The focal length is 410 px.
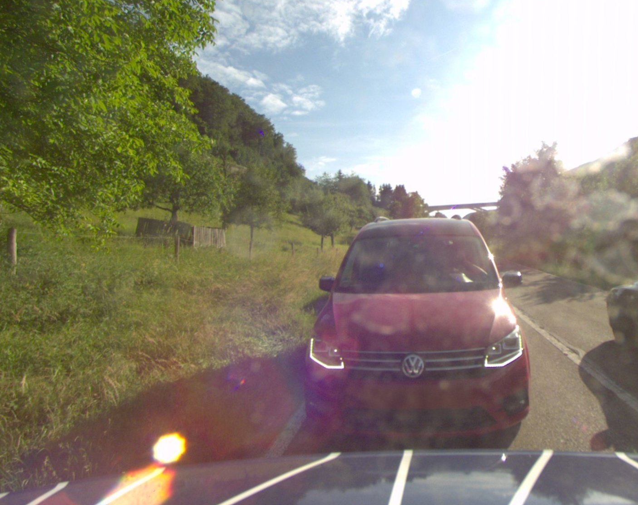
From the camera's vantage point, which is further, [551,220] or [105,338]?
[551,220]

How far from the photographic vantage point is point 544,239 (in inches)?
906

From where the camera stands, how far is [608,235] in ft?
45.2

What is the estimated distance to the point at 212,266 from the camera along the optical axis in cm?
1157

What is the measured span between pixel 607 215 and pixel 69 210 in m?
16.3

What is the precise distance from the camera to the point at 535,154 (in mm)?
30143

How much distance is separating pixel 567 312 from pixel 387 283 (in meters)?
5.55

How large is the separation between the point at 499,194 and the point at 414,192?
3498cm

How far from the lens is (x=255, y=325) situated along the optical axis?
7940 millimetres

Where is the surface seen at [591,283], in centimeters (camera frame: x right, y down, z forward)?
(841, 99, 1128)

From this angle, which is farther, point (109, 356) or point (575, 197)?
point (575, 197)

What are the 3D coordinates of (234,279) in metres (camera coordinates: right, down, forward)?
(-1.83, 0.63, 10.48)

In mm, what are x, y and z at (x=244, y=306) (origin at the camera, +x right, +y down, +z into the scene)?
(-1409, 1124, 9211)

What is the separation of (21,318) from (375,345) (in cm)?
522

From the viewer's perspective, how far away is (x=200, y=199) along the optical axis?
18.5 m

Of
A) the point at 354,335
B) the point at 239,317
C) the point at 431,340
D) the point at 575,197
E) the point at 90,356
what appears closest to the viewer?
the point at 431,340

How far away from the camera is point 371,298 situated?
4653 millimetres

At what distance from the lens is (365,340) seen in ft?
10.0

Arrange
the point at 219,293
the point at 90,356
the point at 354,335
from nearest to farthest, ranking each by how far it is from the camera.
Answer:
the point at 354,335
the point at 90,356
the point at 219,293

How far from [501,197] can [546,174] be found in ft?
12.3

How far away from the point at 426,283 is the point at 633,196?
13.3m

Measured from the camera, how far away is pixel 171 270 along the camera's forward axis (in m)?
10.1

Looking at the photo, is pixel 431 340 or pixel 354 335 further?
pixel 354 335
